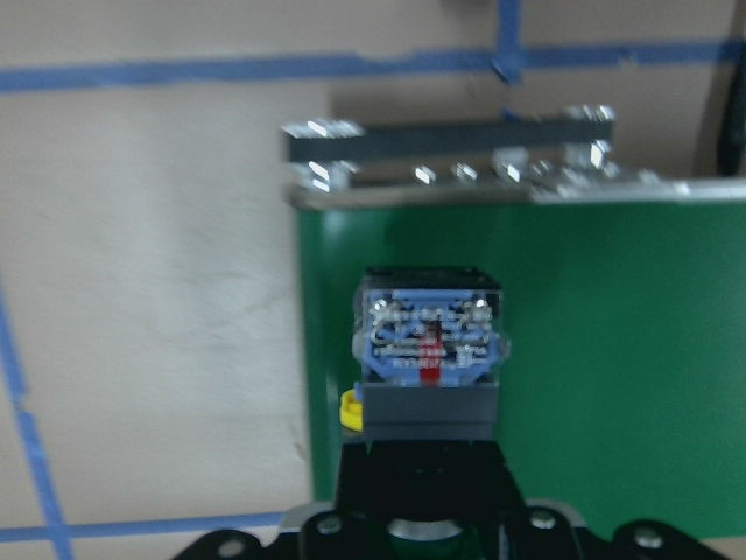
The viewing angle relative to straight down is 19 deg.
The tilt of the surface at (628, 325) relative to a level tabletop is 0 deg.
